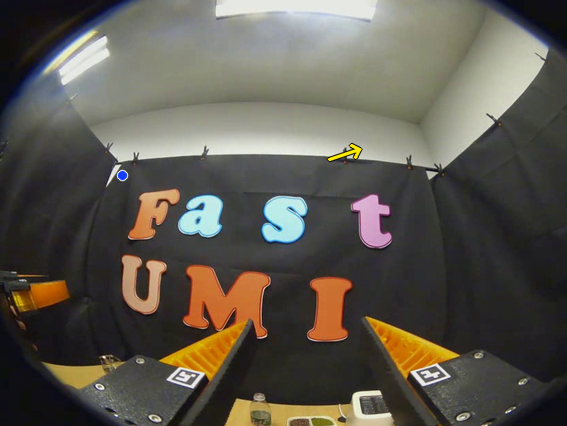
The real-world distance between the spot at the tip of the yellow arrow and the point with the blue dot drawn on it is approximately 199.6 centimeters.
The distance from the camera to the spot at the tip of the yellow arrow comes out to 199.1 centimeters.
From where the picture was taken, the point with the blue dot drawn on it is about 99.8 centimeters away.
